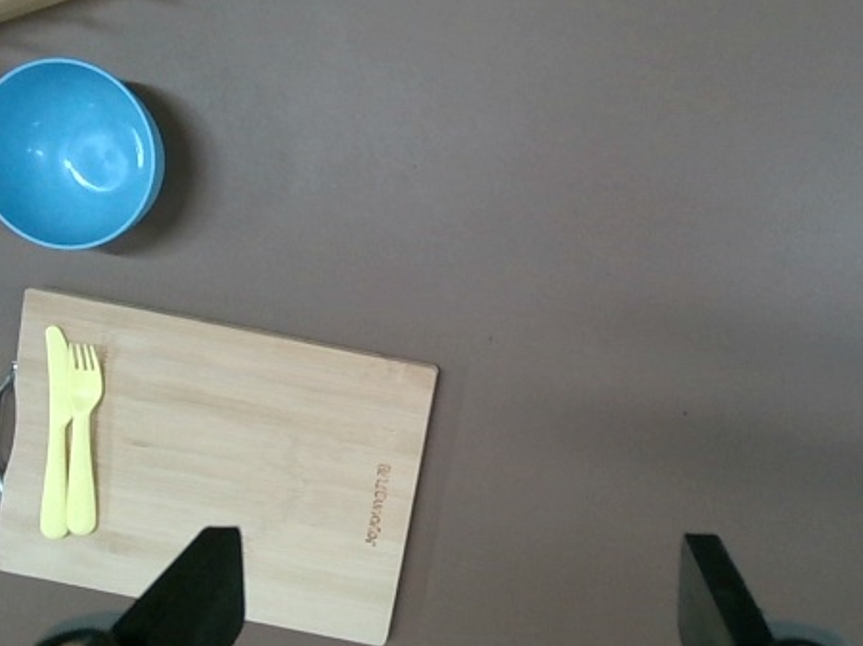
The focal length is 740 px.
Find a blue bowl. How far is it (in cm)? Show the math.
Pixel: (67, 148)
Opposite edges: (0, 218), (129, 90)
Span in the image = √((129 - 0)² + (218 - 90)²) = 182 px
Actual span ≈ 13.4 cm
Distance = focal length · actual span / span in the image = 740 · 13.4 / 182 = 54.5 cm
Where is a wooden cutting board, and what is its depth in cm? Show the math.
Pixel: (266, 434)
Opposite edges: (14, 429), (411, 507)
Span in the image = √((411 - 14)² + (507 - 429)²) = 405 px
Actual span ≈ 32.5 cm
Distance = focal length · actual span / span in the image = 740 · 32.5 / 405 = 59.4 cm
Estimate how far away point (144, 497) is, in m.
0.60
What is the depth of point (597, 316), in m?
0.59
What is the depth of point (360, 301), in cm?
58.8
